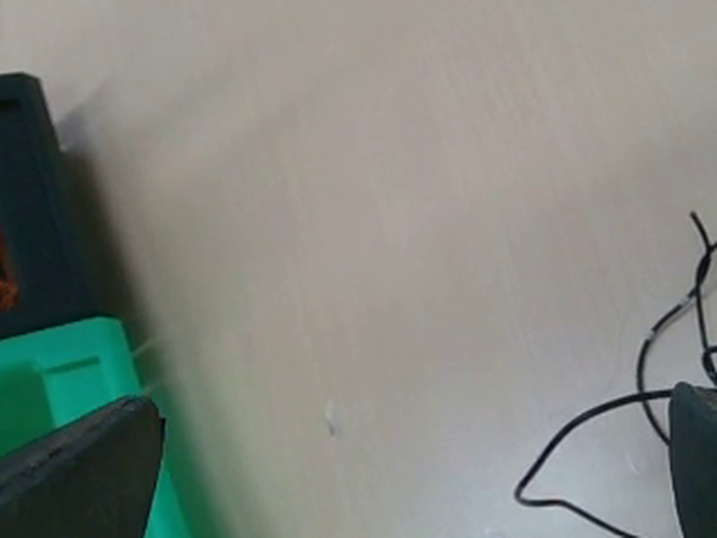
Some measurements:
Quick one: depth of the point at (217, 342)? Tell me briefly.
I'd estimate 320mm.
If I'm looking through this camera, how far away is the point at (467, 146)? Tell me briefly.
I'd say 270mm.
Depth estimate for the point at (394, 39), please. Tell me briefly.
It's roughly 294mm from the lens.
The point at (27, 119) is how far from the camera? Tell me briefly.
About 353mm.
